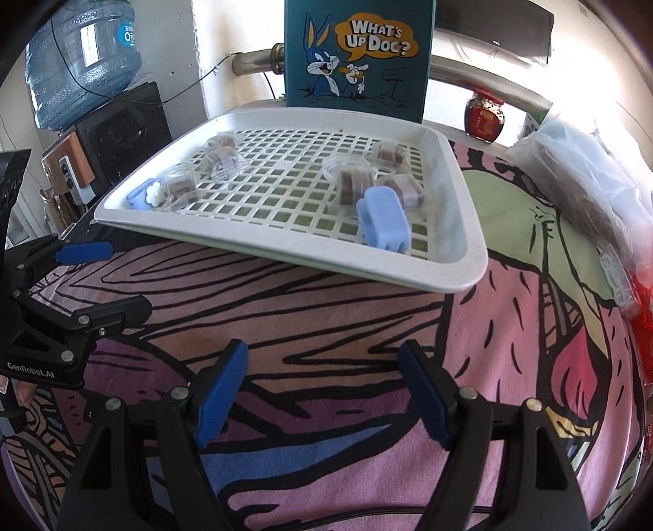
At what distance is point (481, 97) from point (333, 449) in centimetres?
54.5

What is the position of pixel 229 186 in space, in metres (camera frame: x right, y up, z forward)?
(-0.083, 0.079, 0.202)

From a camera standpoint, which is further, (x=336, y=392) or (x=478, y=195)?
(x=478, y=195)

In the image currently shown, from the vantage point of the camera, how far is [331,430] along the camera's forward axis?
98mm

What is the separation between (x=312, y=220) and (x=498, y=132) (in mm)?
448

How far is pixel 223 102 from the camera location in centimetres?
43.8

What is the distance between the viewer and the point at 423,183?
0.205 metres

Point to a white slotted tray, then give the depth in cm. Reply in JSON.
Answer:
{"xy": [461, 262], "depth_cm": 11.2}

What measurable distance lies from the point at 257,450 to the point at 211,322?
0.247ft

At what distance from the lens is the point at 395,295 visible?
0.471 ft

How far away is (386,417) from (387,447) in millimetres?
15

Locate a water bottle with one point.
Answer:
(82, 61)

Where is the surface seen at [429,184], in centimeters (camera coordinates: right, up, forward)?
(9.6, 8.2, 20.2)

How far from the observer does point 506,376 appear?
4.19 inches

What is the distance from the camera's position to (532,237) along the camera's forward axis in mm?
178

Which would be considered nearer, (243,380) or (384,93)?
(243,380)

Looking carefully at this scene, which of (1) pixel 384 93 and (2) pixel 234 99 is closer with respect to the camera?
(1) pixel 384 93

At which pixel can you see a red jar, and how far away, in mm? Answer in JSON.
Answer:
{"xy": [484, 117], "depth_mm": 322}

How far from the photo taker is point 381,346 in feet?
0.408

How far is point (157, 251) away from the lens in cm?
16.9
